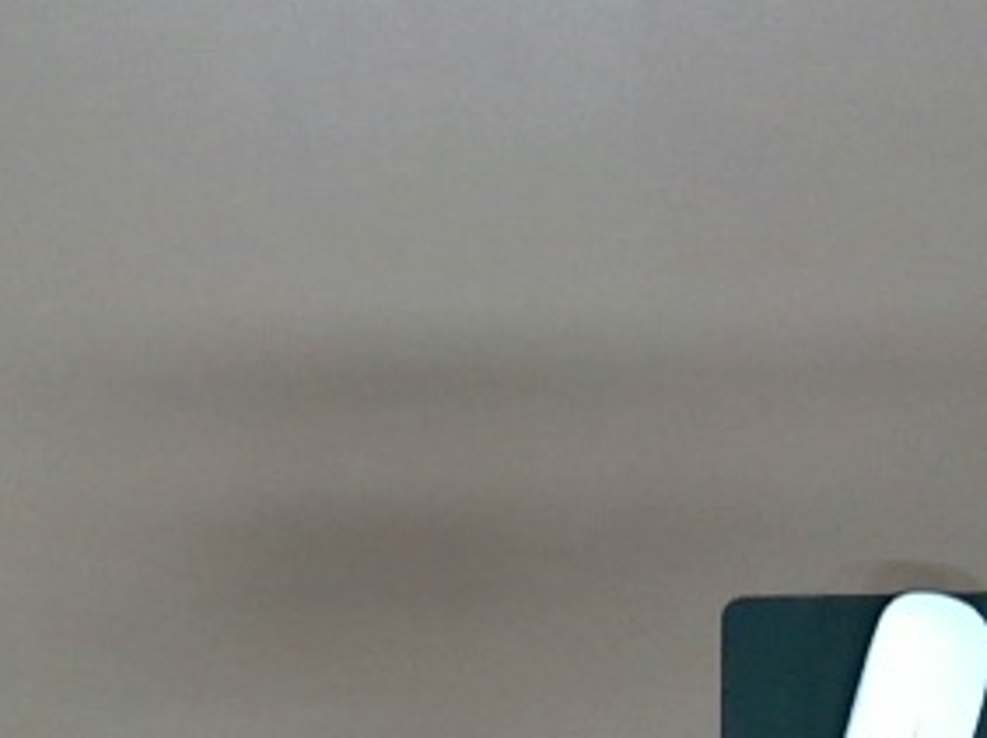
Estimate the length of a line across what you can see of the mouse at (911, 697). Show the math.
Actual size ≈ 6.0 cm
Endpoints: (859, 680), (978, 720)
Apparent size = √((978 - 859)² + (720 - 680)²) = 126 px
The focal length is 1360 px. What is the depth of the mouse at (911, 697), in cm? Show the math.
Depth = focal length × actual size / apparent size = 1360 × 6.0 / 126 = 64.8 cm
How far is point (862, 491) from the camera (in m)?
0.65
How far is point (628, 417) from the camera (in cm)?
64.4
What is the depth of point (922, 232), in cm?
62.7
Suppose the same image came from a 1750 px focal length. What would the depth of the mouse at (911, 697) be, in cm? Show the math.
Depth = focal length × actual size / apparent size = 1750 × 6.0 / 126 = 83.3 cm
